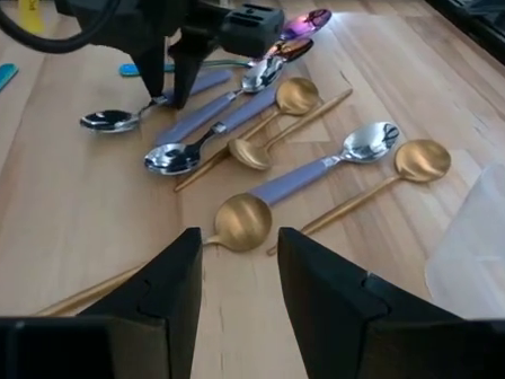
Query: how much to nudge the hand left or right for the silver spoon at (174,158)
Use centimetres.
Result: left 3.9
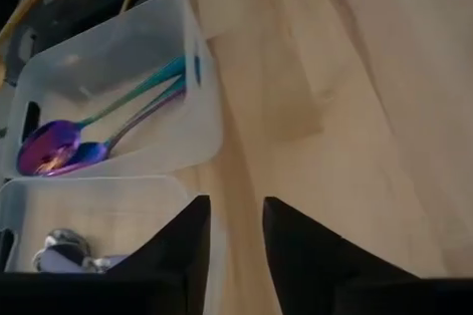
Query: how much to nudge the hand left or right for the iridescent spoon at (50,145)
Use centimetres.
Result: left 16.2
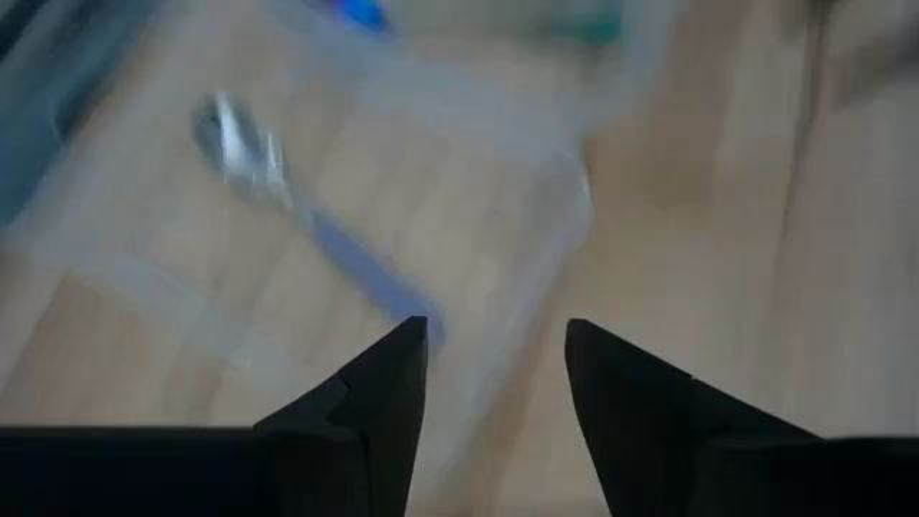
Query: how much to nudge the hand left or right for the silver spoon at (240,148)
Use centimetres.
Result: left 12.4
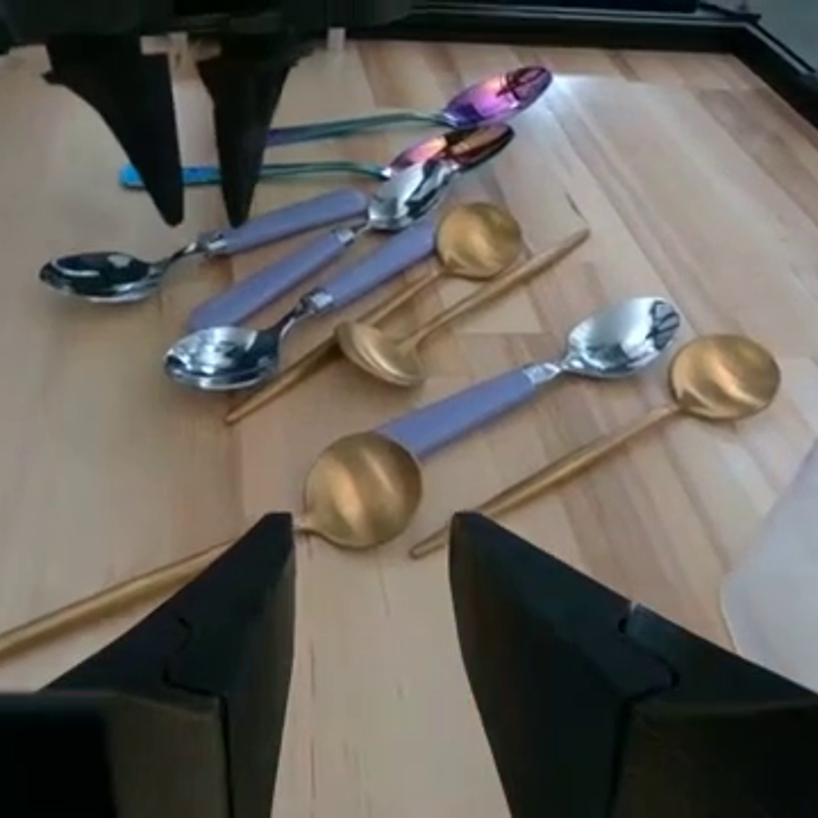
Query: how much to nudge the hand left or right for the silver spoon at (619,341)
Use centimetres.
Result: right 11.3
